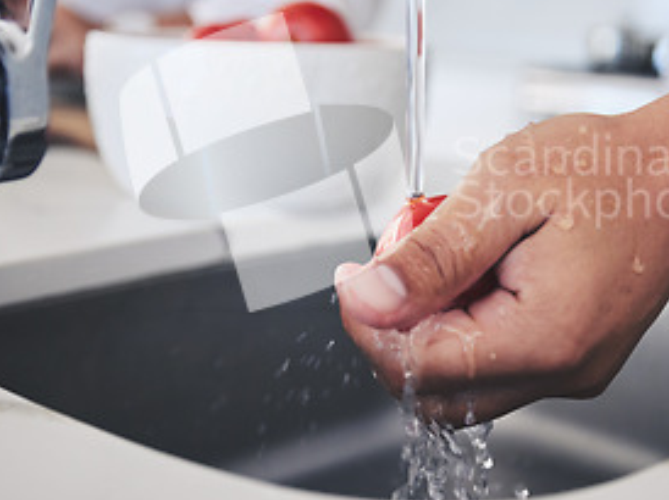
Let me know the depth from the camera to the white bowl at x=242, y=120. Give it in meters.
about 1.096 meters

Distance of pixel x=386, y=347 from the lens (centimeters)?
about 81.7 centimeters

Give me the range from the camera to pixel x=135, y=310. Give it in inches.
about 41.7 inches

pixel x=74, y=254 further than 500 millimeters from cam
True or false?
true

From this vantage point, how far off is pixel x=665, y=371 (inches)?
about 43.4 inches

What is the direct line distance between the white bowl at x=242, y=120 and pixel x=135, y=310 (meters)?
about 0.144 meters

